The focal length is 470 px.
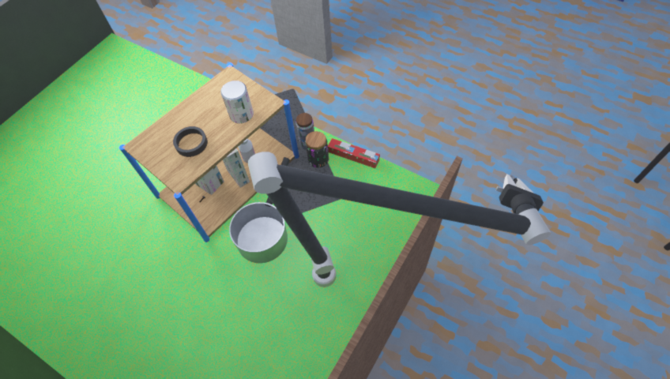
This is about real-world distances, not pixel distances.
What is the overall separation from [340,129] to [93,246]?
1.532 meters

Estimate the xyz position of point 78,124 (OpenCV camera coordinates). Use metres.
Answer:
(-0.989, -0.252, 1.795)

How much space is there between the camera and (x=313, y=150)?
1.551m

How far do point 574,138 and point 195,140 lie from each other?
2136 millimetres

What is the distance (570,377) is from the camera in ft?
6.434

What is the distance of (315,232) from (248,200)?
10.31 inches

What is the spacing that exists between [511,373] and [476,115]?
1418 millimetres

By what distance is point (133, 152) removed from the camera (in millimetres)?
1350

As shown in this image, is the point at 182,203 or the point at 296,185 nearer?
the point at 296,185

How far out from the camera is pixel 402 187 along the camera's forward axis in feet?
5.202

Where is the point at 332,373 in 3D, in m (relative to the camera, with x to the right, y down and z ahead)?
(-0.007, 0.445, 1.122)

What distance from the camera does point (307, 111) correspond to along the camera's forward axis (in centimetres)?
277.7

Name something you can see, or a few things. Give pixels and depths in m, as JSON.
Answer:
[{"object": "can", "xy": [237, 102], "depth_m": 1.306}, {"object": "jar", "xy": [317, 149], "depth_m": 1.546}, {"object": "pot", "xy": [259, 230], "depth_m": 1.519}, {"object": "bottle", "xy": [246, 150], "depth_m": 1.585}]

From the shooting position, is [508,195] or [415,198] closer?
[415,198]

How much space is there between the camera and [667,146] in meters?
2.171

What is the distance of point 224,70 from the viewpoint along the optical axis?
1506 mm

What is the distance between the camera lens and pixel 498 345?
2040 millimetres
